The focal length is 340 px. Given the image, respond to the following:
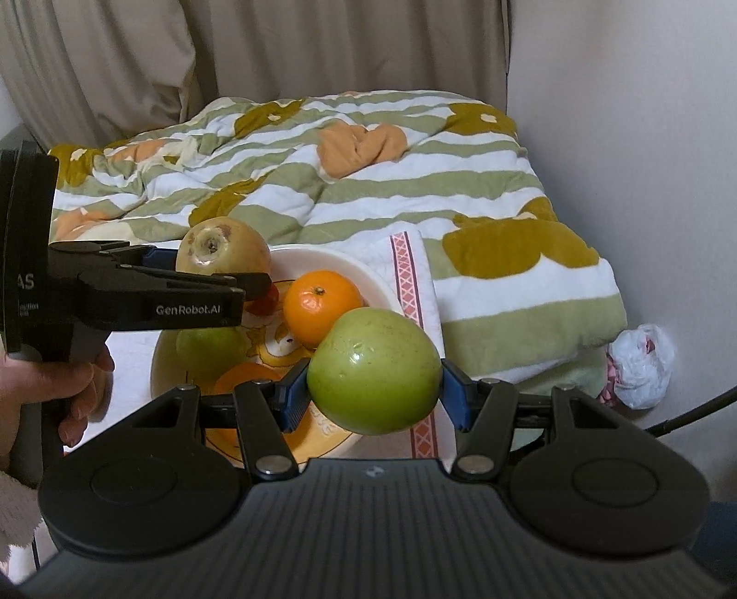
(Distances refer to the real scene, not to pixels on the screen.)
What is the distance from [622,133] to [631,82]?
0.115 metres

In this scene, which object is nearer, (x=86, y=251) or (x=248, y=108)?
(x=86, y=251)

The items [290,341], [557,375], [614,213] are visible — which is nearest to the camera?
[290,341]

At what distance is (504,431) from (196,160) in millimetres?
1056

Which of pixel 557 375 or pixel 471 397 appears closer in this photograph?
pixel 471 397

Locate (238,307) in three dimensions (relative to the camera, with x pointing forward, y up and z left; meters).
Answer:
(0.165, -0.012, 0.068)

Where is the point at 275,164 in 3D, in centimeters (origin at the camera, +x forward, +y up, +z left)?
(76.7, 28.3, 23.2)

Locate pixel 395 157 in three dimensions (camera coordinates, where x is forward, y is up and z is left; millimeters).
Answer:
(758, 290, -54)

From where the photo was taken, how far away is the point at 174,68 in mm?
884

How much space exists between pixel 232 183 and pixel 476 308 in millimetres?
639

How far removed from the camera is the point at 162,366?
21.8 centimetres

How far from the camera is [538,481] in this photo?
0.048 m

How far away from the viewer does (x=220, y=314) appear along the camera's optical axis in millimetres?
158

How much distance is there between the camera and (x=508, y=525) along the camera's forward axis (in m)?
0.040

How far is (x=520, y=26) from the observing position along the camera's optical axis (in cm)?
76.9

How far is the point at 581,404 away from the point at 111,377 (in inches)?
14.30

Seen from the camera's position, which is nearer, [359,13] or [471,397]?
[471,397]

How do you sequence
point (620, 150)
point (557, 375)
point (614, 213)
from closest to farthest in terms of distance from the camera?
point (557, 375) < point (620, 150) < point (614, 213)

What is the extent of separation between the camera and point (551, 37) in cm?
64.3

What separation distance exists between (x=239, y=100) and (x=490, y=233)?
1102 mm

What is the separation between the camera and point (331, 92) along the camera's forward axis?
1176 mm

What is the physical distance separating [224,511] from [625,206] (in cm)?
77.5

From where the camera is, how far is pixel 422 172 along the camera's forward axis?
71.2cm
